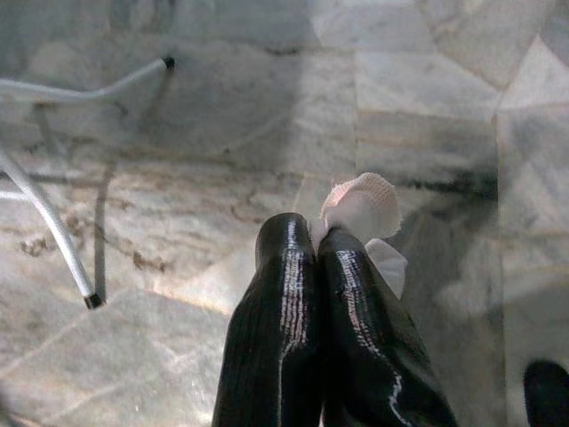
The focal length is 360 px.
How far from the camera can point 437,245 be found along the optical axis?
67.3cm

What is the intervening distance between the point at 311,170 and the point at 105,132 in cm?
53.5

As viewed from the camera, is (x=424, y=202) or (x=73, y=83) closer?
(x=424, y=202)

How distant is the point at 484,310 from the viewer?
0.633 meters

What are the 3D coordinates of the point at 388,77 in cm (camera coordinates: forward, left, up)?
(78.9, -22.7, 30.8)

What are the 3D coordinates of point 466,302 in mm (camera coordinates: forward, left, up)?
(641, -326, -155)

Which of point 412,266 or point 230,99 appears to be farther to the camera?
point 230,99

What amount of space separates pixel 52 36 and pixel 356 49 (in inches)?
33.66

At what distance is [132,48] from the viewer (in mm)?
935

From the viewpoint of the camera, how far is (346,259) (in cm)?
6.8

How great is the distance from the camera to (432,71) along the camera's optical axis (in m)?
0.773

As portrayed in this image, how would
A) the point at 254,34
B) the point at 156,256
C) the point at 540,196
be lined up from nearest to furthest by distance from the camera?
the point at 540,196, the point at 156,256, the point at 254,34

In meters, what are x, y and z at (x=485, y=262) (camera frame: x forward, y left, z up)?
(0.652, -0.368, -0.086)

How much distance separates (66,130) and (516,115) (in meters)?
1.053

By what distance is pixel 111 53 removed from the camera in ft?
3.095

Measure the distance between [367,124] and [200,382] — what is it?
62.2 centimetres

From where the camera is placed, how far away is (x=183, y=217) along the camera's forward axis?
78.5 cm

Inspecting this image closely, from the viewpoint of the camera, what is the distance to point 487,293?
25.16 inches

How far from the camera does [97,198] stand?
0.842 meters

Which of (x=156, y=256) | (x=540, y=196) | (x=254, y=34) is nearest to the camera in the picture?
(x=540, y=196)

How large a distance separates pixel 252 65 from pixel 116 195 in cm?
45.2

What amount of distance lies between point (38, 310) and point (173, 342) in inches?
13.30
